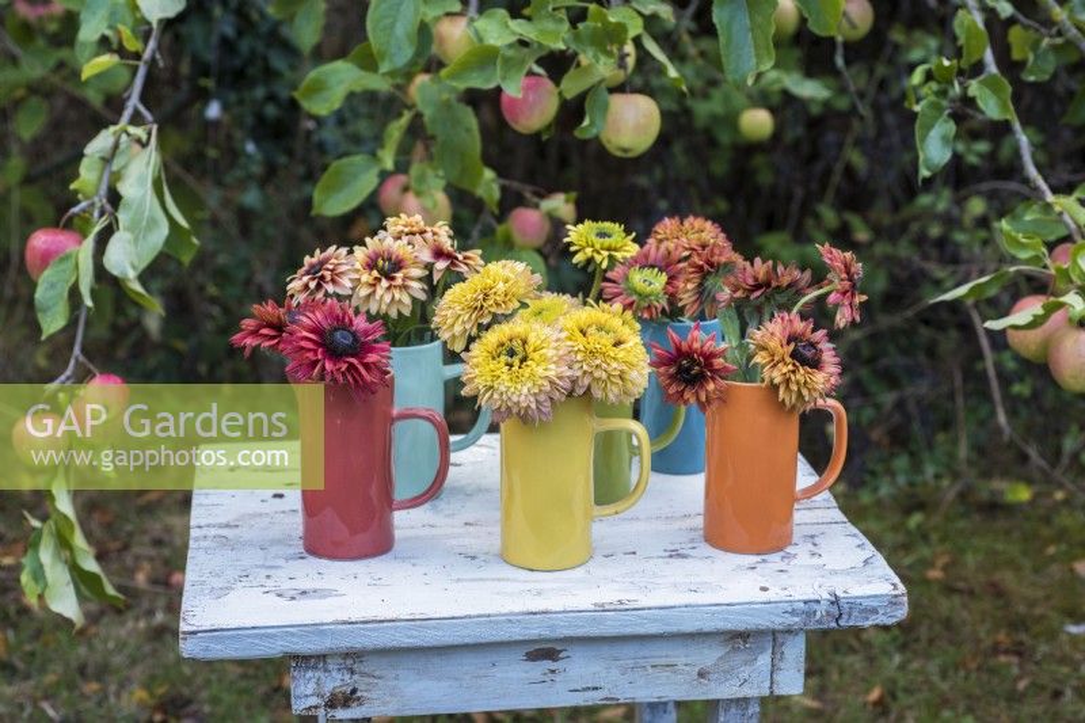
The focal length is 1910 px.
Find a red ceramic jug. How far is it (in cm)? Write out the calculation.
Location: (357, 472)
Endpoints: (338, 559), (389, 381)
Size in the image = sqrt((389 - 338)^2 + (559 - 381)^2) = 185 px
Actual size: about 15.9 cm
Distance from the camera = focal length * actual size / size in the image = 1910 * 15.9 / 185 = 164.2 cm
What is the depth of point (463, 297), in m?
1.639
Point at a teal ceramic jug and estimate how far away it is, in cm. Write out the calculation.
Location: (417, 434)
Endpoints: (418, 493), (429, 343)
Size in the image = sqrt((429 - 418)^2 + (493 - 343)^2) = 150 px
Actual size: about 13.9 cm
Distance from the camera = focal length * actual size / size in the image = 1910 * 13.9 / 150 = 177.0 cm
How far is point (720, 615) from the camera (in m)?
1.584
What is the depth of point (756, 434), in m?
1.643
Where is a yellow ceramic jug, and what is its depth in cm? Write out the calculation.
Location: (558, 484)
Endpoints: (524, 566), (590, 399)
Size in the image = sqrt((590 - 524)^2 + (566 - 399)^2) = 180 px
Actual size: about 15.2 cm
Distance from the camera = focal length * actual size / size in the image = 1910 * 15.2 / 180 = 161.3 cm
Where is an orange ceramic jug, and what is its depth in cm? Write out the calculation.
Location: (758, 470)
Endpoints: (739, 551), (775, 389)
Size in the image = sqrt((775 - 739)^2 + (551 - 389)^2) = 166 px
Actual size: about 14.4 cm
Distance from the camera = focal length * actual size / size in the image = 1910 * 14.4 / 166 = 165.7 cm
